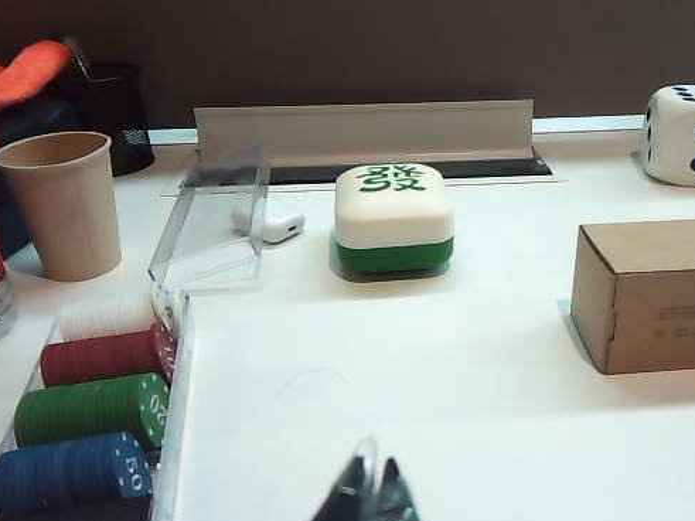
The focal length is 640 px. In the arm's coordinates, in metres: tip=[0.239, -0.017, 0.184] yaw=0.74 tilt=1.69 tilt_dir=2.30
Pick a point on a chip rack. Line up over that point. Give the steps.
Chip rack: pixel (75, 453)
Spot straight below the gripper: below the picture
Error right in the picture ≈ -0.146 m
Error up in the picture ≈ 0.138 m
Picture right, in the arm's axes = (cos(yaw), sin(yaw)) = (cos(0.74), sin(0.74)) = (0.738, 0.674)
Picture up, in the arm's axes = (-sin(yaw), cos(yaw)) = (-0.674, 0.738)
Move = error right · picture right + error up · picture up = -0.146 · (0.738, 0.674) + 0.138 · (-0.674, 0.738) = (-0.201, 0.003) m
New position = tip + move = (0.239, -0.017) + (-0.201, 0.003) = (0.038, -0.014) m
Distance to move = √((-0.201)² + 0.003²) = 0.201 m
Already lined up (within 0.02 m)? 0.201 ≥ 0.02, so no
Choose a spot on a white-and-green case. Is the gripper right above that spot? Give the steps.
White-and-green case: pixel (391, 218)
Spot straight below the gripper: below the picture
Error right in the picture ≈ -0.027 m
Error up in the picture ≈ 0.348 m
Picture right, in the arm's axes = (cos(yaw), sin(yaw)) = (cos(0.74), sin(0.74)) = (0.738, 0.674)
Picture up, in the arm's axes = (-sin(yaw), cos(yaw)) = (-0.674, 0.738)
Move = error right · picture right + error up · picture up = -0.027 · (0.738, 0.674) + 0.348 · (-0.674, 0.738) = (-0.254, 0.239) m
New position = tip + move = (0.239, -0.017) + (-0.254, 0.239) = (-0.015, 0.222) m
Distance to move = √((-0.254)² + 0.239²) = 0.349 m
Lined up (within 0.02 m)? 0.349 ≥ 0.02, so no
